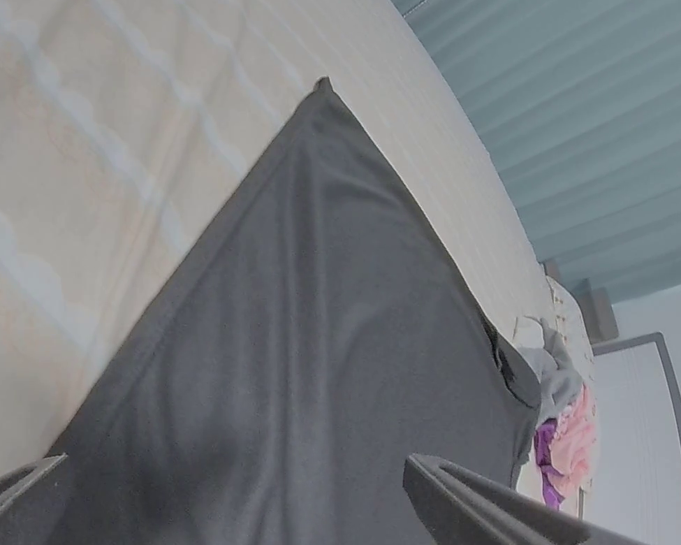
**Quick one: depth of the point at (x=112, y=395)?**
Approx. 12.3 centimeters.

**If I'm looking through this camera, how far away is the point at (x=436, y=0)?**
Approx. 127.2 centimeters.

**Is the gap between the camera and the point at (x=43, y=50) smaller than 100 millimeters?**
No.

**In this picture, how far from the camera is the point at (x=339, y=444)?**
Approx. 22.3 centimeters.

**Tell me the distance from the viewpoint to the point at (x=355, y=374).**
Approx. 25.6 centimeters.

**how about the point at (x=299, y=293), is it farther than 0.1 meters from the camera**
Yes.

